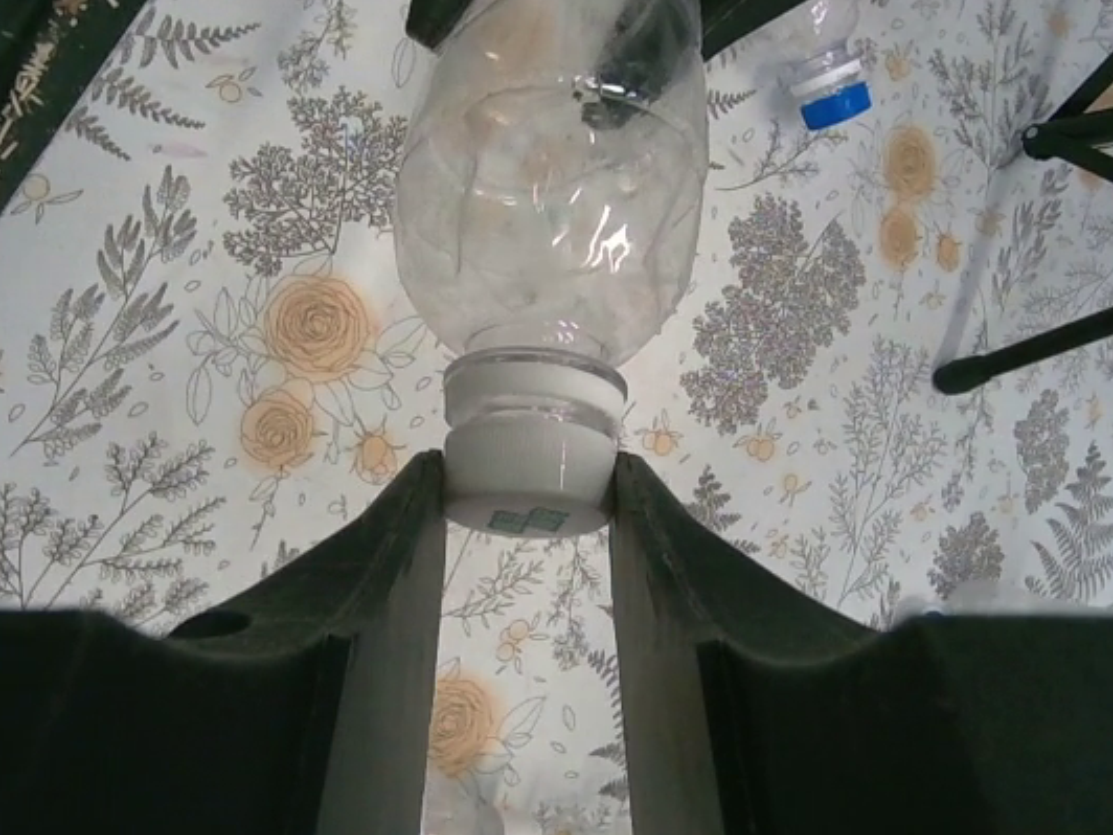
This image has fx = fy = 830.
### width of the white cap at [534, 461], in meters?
Approx. 0.028 m

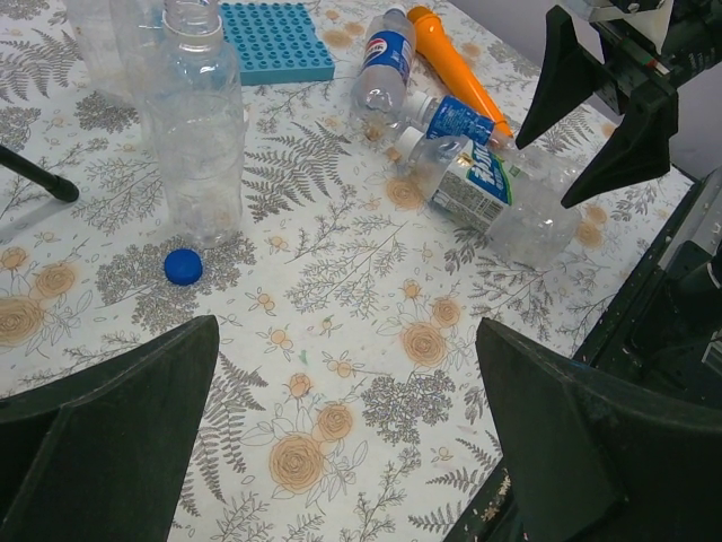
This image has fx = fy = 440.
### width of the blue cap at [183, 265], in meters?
Approx. 0.031 m

